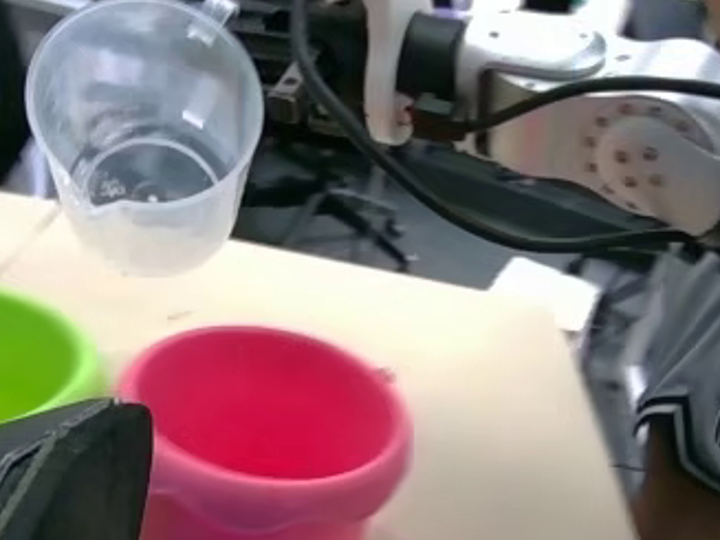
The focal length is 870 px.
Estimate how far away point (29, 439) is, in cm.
7.7
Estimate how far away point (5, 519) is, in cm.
6.6
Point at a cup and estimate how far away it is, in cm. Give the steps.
Location: (144, 124)
Opposite edges: (103, 1), (207, 258)
Span in the image = √((207 − 103)² + (258 − 1)²) = 277 px
Actual span ≈ 11.6 cm
Depth = focal length × actual span / span in the image = 870 × 11.6 / 277 = 36.4 cm
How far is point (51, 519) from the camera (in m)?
0.070
